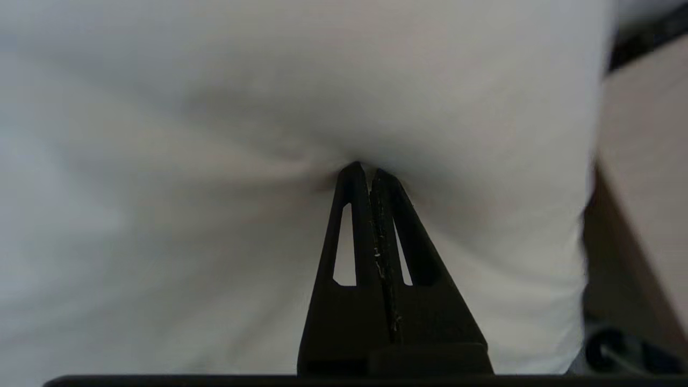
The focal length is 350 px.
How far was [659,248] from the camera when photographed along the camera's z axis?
194mm

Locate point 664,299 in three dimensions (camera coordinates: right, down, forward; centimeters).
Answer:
(18.0, 5.9, 19.7)

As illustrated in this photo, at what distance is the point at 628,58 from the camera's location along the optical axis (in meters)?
0.20

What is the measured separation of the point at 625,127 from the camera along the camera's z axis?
195 millimetres

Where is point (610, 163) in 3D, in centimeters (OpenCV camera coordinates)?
(14.9, -1.8, 19.6)

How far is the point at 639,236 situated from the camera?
195 mm

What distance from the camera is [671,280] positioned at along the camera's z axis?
0.19 m

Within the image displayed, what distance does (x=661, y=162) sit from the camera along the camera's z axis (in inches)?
7.61

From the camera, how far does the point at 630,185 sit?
0.640 ft

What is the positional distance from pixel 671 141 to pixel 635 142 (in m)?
0.02

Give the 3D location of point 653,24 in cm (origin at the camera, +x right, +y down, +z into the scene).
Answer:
(17.8, -9.9, 20.2)

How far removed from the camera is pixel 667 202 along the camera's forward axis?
19.3 centimetres

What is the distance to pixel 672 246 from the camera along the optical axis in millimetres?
194
